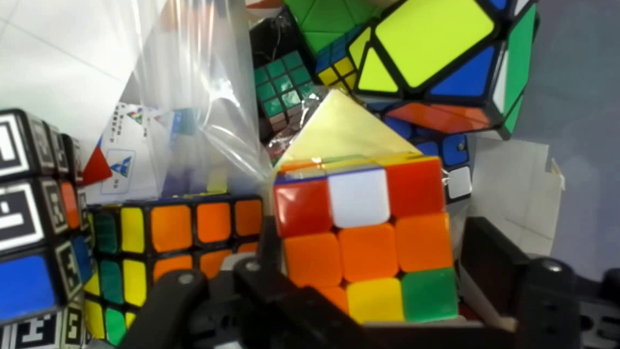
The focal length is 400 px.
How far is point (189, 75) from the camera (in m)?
0.172
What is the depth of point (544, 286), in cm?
10.5
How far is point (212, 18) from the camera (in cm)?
17.0
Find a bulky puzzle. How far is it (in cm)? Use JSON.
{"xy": [438, 44], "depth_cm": 15.3}
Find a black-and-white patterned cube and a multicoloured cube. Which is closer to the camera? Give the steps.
Black-and-white patterned cube: pixel (3, 201), depth ≈ 10.0 cm
Multicoloured cube: pixel (368, 250), depth ≈ 12.7 cm
Depths: 10.0 < 12.7
Closer: black-and-white patterned cube
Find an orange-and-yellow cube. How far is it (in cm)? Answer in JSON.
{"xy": [172, 228], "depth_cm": 13.4}
